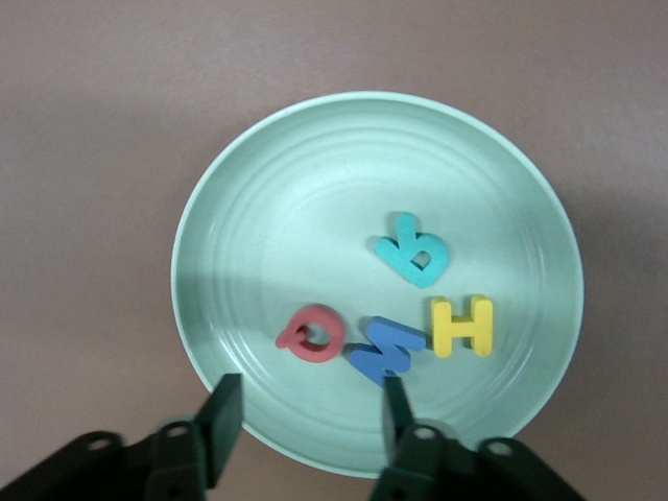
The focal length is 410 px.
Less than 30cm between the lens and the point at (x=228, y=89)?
yes

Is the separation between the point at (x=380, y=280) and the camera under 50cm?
yes

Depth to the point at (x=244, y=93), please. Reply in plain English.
Depth: 20.5cm.

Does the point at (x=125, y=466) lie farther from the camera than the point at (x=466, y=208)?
no

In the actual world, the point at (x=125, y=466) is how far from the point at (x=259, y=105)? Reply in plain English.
Best guess: 16.6cm.

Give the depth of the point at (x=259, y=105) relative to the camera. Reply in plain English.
The depth is 20.5cm.

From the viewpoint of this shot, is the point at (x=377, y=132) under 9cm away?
no

